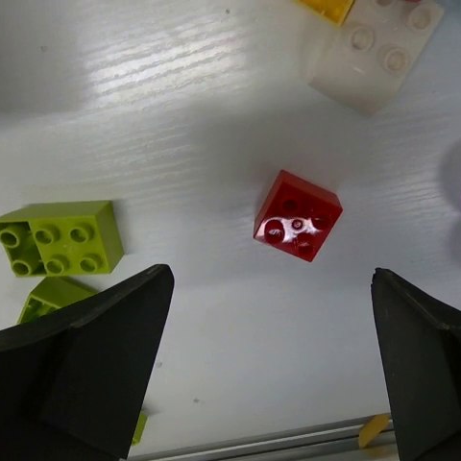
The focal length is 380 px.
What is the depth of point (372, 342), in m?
0.234
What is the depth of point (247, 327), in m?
0.225
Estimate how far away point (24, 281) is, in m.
0.207
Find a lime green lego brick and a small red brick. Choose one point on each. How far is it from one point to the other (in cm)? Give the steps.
Lime green lego brick: pixel (72, 237), depth ≈ 17.3 cm
Small red brick: pixel (298, 215), depth ≈ 17.3 cm
Difference in the image plane ≈ 10.5 cm
Depth difference = 17.3 - 17.3 = 0.0 cm
Straight-line distance = √(difference in the image plane² + depth difference²) = √(10.5² + 0.0²) = 10.5 cm
